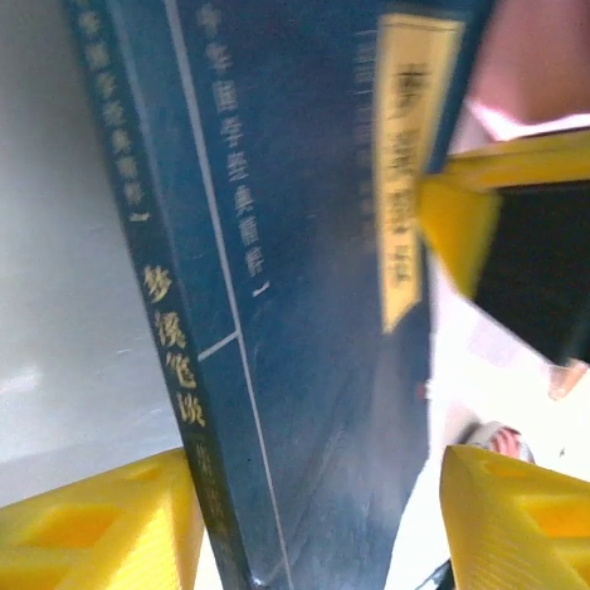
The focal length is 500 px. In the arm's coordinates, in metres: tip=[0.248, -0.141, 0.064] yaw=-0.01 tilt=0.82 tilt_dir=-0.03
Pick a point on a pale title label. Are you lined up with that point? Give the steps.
Pale title label: pixel (418, 45)
Spot straight below the gripper: (283, 437)
Gap right in the image: about 0.075 m
Gap up in the image: about 0.070 m
Image right, in the arm's axes = (cos(yaw), sin(yaw)) = (cos(-0.01), sin(-0.01)) = (1.000, -0.010)
Image up, in the arm's axes = (-sin(yaw), cos(yaw)) = (0.010, 1.000)
Move = gap right * image right + gap up * image up = 0.075 * (1.000, -0.010) + 0.070 * (0.010, 1.000) = (0.076, 0.069) m
New position = tip + move = (0.248, -0.141) + (0.076, 0.069) = (0.324, -0.072) m
Length of the move = sqrt(0.076^2 + 0.069^2) = 0.103 m
Lined up (within 0.02 m)? 0.103 >= 0.02, so no
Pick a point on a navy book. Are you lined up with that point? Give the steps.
Navy book: pixel (272, 117)
Spot straight below the gripper: (283, 437)
Gap right in the image: about 0.013 m (measured parallel to the ground, though from here the point appears left of the landing spot)
Gap up in the image: about 0.060 m
Image right, in the arm's axes = (cos(yaw), sin(yaw)) = (cos(-0.01), sin(-0.01)) = (1.000, -0.010)
Image up, in the arm's axes = (-sin(yaw), cos(yaw)) = (0.010, 1.000)
Move = gap right * image right + gap up * image up = 0.013 * (1.000, -0.010) + 0.060 * (0.010, 1.000) = (0.014, 0.060) m
New position = tip + move = (0.248, -0.141) + (0.014, 0.060) = (0.262, -0.081) m
Length of the move = sqrt(0.014^2 + 0.060^2) = 0.062 m
Lined up (within 0.02 m)? 0.062 >= 0.02, so no
